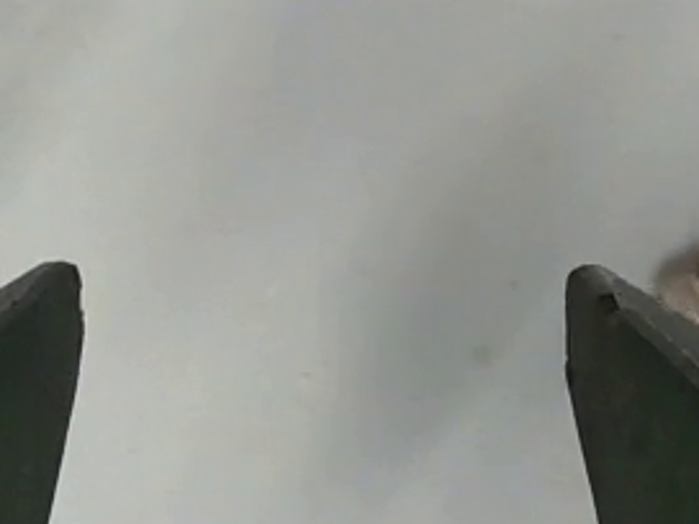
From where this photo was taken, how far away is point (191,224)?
Around 0.292 m
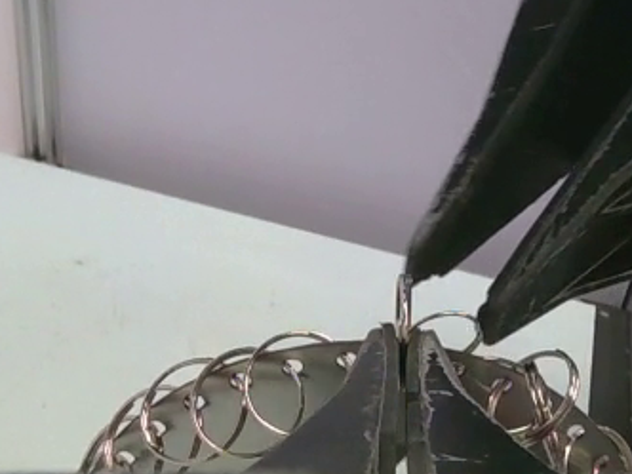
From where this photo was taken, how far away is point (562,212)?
Around 0.154 m
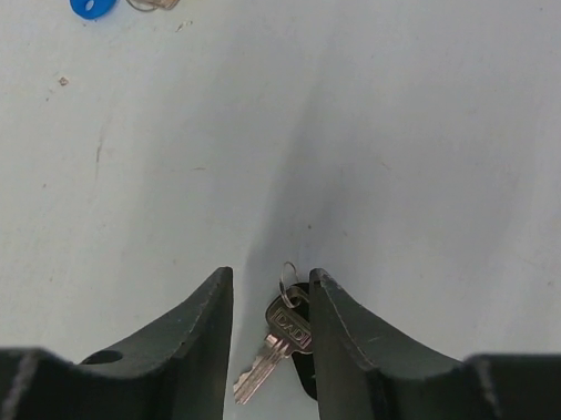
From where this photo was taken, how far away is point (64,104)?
Around 0.189 m
